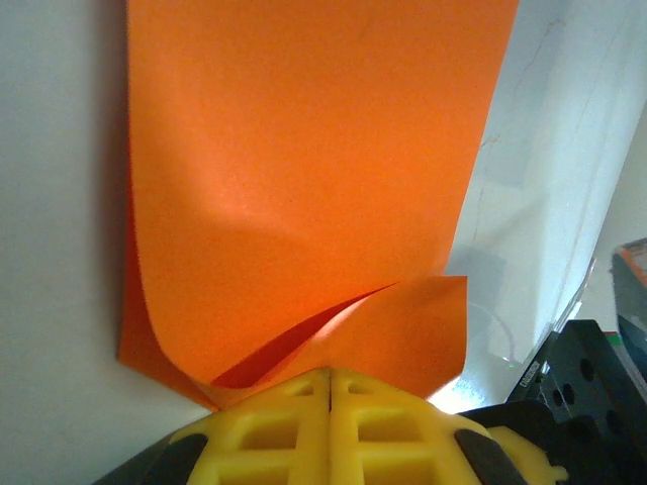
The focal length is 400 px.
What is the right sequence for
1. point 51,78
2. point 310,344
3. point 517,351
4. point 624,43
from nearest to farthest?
point 51,78, point 310,344, point 624,43, point 517,351

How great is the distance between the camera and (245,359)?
0.07 metres

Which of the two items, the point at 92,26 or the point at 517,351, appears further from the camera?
the point at 517,351

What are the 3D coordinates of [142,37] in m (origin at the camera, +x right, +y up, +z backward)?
(-0.020, 0.023, -0.044)

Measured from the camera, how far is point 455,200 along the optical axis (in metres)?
0.11

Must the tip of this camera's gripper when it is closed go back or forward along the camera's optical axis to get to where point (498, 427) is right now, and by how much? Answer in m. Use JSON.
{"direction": "forward", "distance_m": 0.020}

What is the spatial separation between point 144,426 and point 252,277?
0.03 m

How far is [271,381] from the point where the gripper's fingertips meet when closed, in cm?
2.0

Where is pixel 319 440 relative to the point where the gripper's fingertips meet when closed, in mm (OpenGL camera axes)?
(-2, 4, 32)

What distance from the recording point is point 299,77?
60 mm

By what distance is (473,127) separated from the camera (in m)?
0.11

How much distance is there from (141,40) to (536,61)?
140mm

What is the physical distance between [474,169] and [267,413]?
0.10 metres

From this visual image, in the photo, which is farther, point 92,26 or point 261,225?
point 261,225

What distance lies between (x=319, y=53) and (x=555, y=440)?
0.380 ft

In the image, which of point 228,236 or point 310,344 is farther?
point 310,344

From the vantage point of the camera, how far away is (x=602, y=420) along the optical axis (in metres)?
0.11

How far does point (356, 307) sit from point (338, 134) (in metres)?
0.04

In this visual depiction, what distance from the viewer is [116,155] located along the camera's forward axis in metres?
0.04

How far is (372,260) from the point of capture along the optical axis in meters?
0.09

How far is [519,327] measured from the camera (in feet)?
0.91

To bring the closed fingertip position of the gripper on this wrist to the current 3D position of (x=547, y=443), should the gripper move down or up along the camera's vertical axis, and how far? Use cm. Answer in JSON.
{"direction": "down", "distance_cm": 2.0}

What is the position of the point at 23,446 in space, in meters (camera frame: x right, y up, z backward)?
(-0.036, -0.025, -0.048)

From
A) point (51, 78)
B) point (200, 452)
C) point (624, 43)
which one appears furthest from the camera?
point (624, 43)

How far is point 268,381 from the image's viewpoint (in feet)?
0.26

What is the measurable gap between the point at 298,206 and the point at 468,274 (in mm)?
105

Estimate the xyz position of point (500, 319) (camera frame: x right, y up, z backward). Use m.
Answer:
(0.100, -0.044, -0.224)
